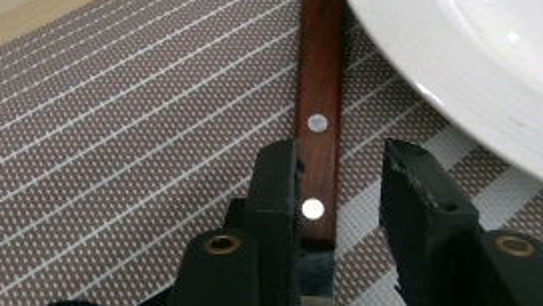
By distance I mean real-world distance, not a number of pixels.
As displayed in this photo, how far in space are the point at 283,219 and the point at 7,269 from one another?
95mm

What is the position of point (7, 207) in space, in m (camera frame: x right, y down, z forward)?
(-0.078, 0.016, 0.134)

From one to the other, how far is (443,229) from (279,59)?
97 millimetres

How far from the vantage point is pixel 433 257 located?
72 millimetres

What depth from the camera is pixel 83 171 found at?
0.453ft

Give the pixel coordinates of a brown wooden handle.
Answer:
(319,59)

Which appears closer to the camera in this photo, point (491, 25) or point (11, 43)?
point (491, 25)

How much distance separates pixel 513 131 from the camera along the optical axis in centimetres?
10.0

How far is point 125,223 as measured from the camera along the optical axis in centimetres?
13.1

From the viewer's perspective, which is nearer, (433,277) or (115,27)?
(433,277)

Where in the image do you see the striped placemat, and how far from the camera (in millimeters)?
(79, 139), 143 millimeters

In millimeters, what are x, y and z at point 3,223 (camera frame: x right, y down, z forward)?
(-78, 20, 132)

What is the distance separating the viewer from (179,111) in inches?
5.73

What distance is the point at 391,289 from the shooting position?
11.8cm

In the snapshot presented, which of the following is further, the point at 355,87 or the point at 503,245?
the point at 355,87

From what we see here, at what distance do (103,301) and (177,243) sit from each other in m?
0.02

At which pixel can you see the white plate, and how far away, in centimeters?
(399, 39), 11.1 centimeters

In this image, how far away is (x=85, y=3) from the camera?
0.642 ft

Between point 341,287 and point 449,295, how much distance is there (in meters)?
0.05

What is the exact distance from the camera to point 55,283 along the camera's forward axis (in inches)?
4.89
